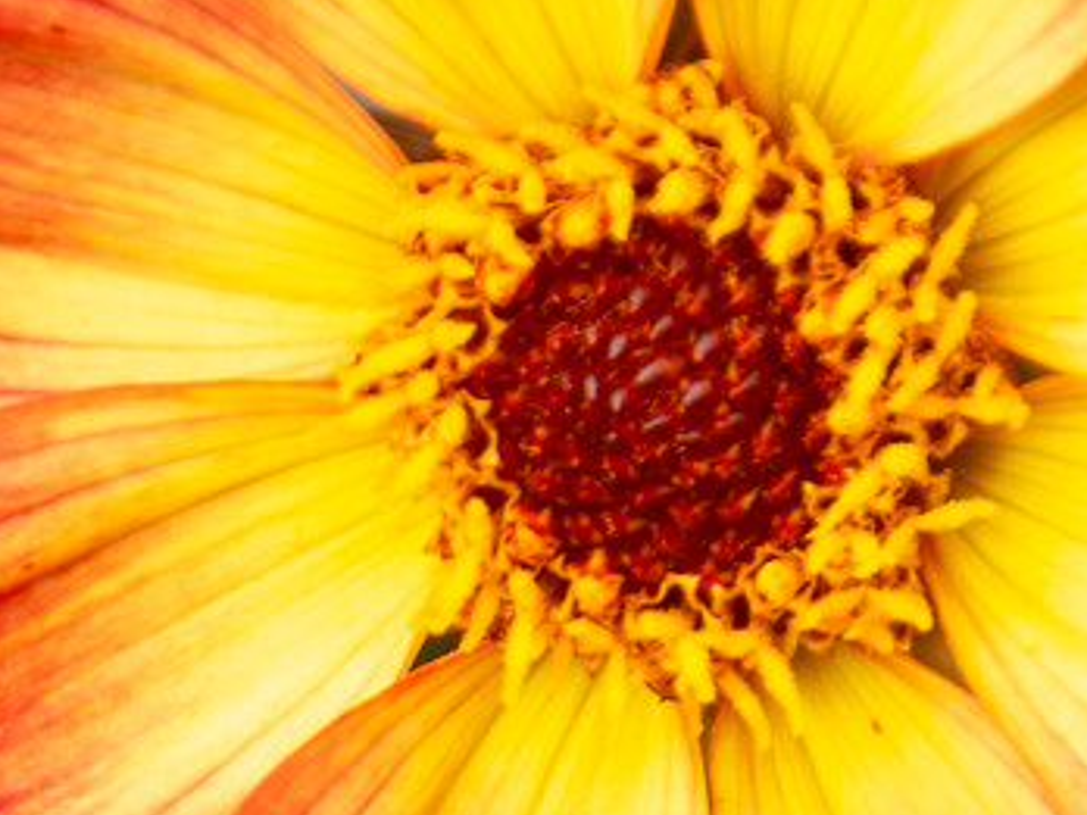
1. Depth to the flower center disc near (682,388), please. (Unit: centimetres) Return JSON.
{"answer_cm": 17.1}
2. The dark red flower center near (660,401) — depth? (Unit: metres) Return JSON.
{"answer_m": 0.171}
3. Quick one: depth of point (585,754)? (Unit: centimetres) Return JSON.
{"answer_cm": 17.1}
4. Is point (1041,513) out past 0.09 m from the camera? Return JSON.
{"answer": true}
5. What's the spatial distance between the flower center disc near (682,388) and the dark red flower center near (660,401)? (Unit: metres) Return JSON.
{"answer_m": 0.001}
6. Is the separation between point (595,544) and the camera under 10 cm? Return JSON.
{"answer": false}
